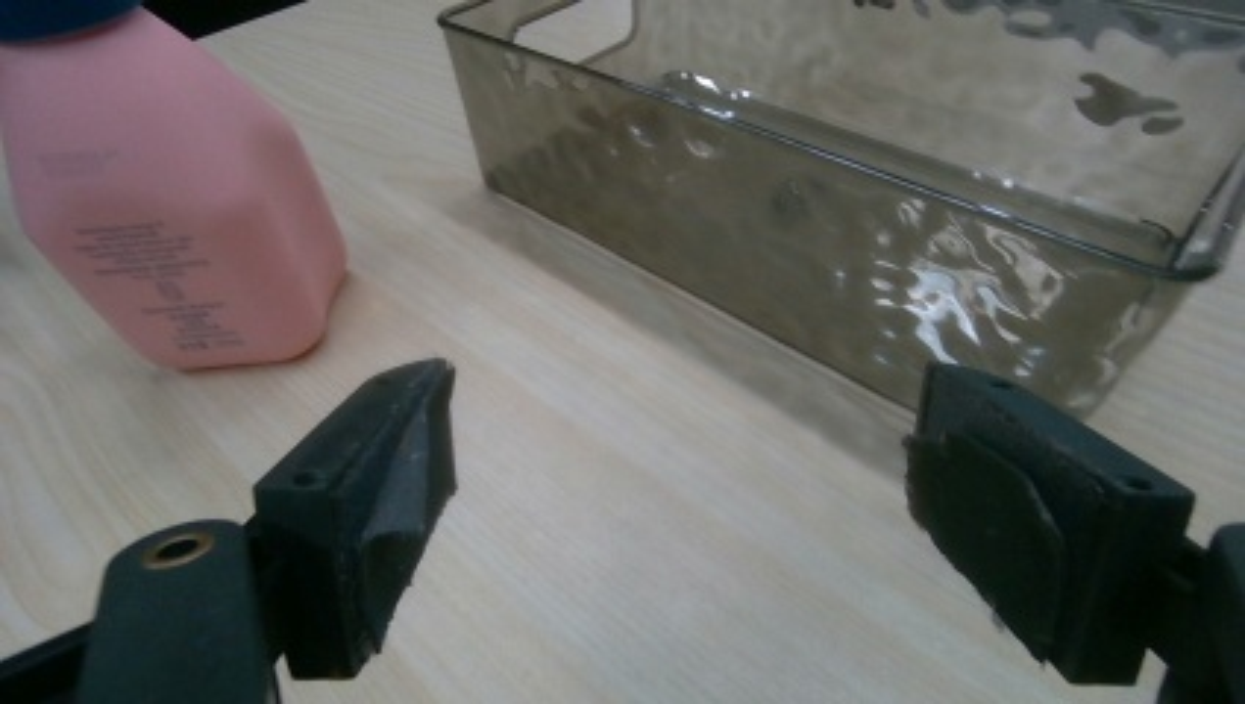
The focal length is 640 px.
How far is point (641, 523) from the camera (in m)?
0.183
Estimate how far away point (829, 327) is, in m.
0.202
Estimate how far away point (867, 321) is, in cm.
19.1
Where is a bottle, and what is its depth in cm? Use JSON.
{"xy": [160, 221], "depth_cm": 18.2}
